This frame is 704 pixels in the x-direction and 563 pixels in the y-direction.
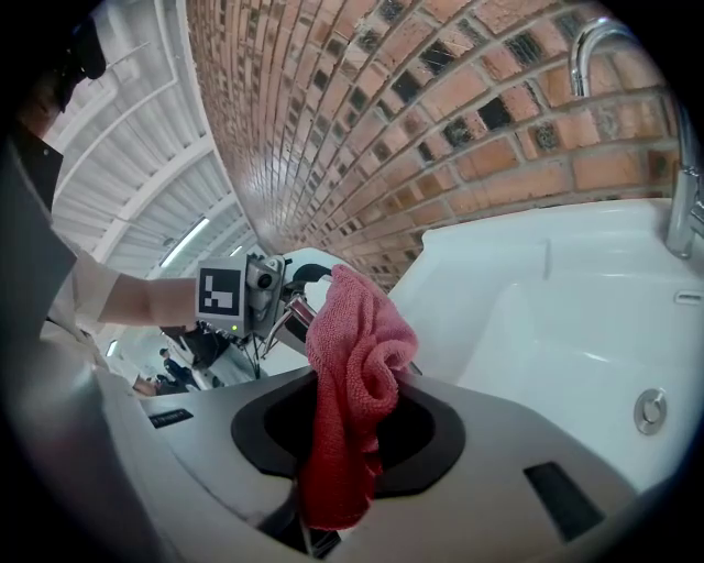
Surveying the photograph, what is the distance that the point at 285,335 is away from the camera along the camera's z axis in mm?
199

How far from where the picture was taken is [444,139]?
0.227 meters

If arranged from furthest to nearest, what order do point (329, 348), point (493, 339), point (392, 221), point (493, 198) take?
1. point (392, 221)
2. point (493, 198)
3. point (493, 339)
4. point (329, 348)

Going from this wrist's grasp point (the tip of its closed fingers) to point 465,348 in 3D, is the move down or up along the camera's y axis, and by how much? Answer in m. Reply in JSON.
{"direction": "down", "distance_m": 0.039}

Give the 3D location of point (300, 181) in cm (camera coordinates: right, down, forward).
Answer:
(-23.1, -47.0, 69.9)

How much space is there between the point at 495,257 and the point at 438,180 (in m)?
0.197

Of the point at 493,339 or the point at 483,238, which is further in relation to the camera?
the point at 483,238

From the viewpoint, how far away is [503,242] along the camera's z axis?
0.827 feet

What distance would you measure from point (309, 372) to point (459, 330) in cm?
23.4

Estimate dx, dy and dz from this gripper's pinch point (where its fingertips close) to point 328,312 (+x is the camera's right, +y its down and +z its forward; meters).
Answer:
(-0.007, -0.033, 0.001)

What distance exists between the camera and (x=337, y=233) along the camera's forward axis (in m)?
0.847

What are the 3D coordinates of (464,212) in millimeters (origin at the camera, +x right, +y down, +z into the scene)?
(253, -153, 311)

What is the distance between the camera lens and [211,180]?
1.965 meters

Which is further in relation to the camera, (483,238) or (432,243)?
(432,243)

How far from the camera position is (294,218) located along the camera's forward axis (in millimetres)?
1131

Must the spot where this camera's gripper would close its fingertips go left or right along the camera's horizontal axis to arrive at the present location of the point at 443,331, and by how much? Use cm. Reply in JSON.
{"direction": "right", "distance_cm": 15.7}

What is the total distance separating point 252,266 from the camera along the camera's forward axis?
17.2 centimetres

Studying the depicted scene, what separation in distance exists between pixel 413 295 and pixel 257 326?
0.980 ft

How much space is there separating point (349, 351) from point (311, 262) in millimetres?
133

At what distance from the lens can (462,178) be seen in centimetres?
26.2

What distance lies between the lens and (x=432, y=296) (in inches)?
12.32

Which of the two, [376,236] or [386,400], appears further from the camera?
[376,236]

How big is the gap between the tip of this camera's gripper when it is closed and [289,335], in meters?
0.116

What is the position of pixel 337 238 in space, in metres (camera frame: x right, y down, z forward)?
(-0.070, -0.238, 0.884)

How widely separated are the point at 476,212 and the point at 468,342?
26.8 cm

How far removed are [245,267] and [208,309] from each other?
68 millimetres

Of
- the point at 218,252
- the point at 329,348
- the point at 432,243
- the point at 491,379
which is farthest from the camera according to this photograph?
the point at 218,252
